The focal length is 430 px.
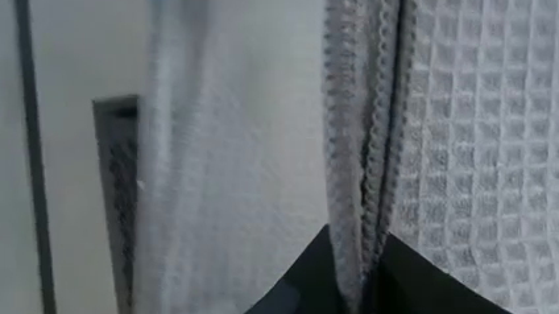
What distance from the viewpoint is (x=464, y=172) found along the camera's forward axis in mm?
134

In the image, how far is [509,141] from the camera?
0.14 m

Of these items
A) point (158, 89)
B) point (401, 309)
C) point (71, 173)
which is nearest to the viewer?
point (401, 309)

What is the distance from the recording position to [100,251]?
1.52 meters

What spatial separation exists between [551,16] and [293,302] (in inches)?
5.37

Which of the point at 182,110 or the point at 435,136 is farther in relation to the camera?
the point at 182,110

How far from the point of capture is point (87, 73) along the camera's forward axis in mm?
1460

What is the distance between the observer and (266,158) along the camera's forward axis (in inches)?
8.72

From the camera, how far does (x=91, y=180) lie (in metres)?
1.50

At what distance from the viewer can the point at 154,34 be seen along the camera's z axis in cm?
20.5

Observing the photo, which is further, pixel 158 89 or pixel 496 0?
pixel 158 89

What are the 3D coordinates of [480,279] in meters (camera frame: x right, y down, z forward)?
(0.067, 0.040, 0.136)

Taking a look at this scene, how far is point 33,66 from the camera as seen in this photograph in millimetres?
1565

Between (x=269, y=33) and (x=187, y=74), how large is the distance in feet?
0.15

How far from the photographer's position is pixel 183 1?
0.684 ft

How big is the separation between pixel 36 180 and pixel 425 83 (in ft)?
5.77

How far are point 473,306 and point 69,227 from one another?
171.8 cm

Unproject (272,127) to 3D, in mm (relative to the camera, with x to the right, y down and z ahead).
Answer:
(-3, -15, 222)

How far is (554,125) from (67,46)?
160.7 cm

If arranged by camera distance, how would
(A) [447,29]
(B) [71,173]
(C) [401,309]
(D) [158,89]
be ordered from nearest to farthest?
1. (C) [401,309]
2. (A) [447,29]
3. (D) [158,89]
4. (B) [71,173]

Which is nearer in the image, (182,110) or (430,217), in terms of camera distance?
(430,217)

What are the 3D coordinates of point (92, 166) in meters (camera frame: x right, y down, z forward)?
(-0.632, 0.035, 1.495)

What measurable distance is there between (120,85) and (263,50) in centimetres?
129.6
